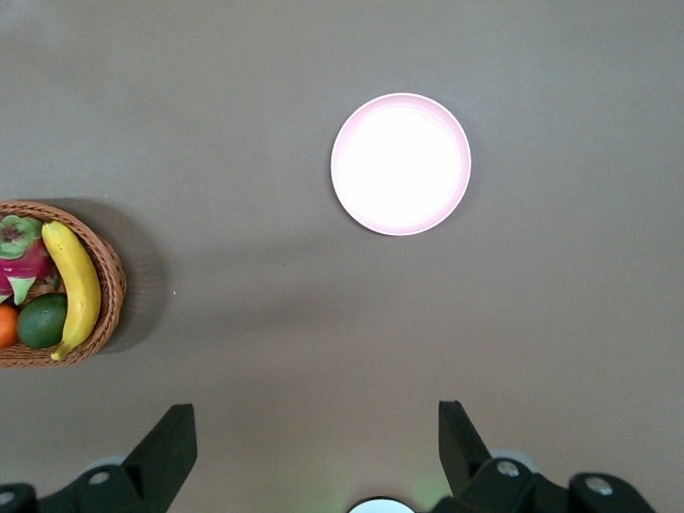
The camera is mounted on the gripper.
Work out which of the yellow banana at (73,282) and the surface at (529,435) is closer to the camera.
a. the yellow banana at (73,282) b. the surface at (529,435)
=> a.
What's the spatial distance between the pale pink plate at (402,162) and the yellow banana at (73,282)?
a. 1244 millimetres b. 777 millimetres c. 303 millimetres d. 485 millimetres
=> d.
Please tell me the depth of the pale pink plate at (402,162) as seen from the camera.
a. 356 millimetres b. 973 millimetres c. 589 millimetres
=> c.
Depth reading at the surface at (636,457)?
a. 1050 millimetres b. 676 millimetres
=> b.
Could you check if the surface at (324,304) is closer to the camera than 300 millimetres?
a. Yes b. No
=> b.
